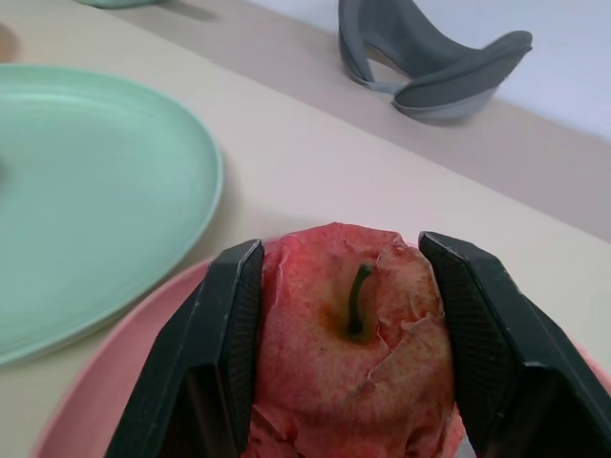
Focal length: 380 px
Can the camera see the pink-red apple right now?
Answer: yep
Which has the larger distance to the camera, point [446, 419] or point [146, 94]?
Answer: Point [146, 94], I'd say.
